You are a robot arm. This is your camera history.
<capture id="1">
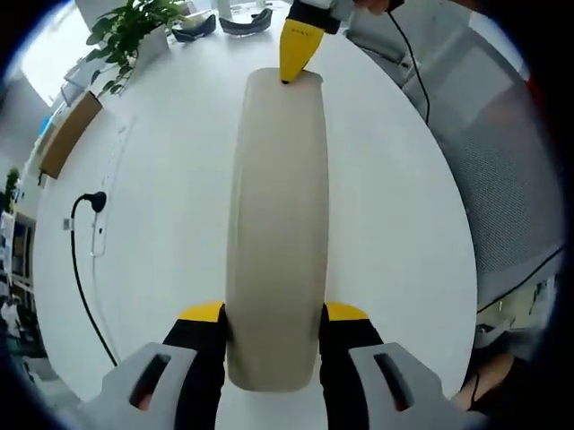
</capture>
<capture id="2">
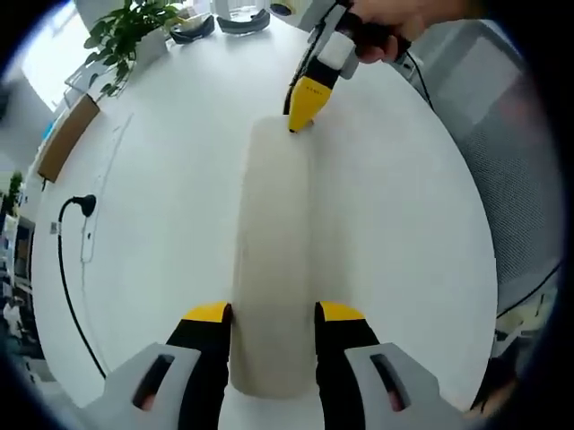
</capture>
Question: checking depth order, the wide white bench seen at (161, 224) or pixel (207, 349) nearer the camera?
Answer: pixel (207, 349)

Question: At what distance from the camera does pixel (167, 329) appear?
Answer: around 13.5 cm

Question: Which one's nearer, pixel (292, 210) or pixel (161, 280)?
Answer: pixel (292, 210)

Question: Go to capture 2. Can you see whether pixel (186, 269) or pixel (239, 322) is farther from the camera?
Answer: pixel (186, 269)

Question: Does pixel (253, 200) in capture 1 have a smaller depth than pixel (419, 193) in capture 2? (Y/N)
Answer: Y

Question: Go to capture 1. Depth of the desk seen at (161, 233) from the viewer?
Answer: around 19.6 cm

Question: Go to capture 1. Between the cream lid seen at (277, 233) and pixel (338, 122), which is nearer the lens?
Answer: the cream lid seen at (277, 233)

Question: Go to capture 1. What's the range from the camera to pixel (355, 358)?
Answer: around 5.3 cm

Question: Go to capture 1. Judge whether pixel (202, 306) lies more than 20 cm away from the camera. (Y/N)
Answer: N

